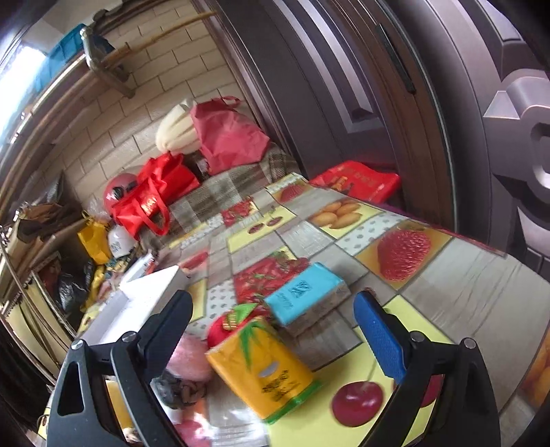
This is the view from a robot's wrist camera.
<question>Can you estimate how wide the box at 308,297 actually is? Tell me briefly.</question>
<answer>A grasp on the box at 308,297 requires a jaw opening of about 7.1 cm.</answer>
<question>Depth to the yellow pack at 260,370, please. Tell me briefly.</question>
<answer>The yellow pack at 260,370 lies at roughly 12.2 cm from the camera.</answer>
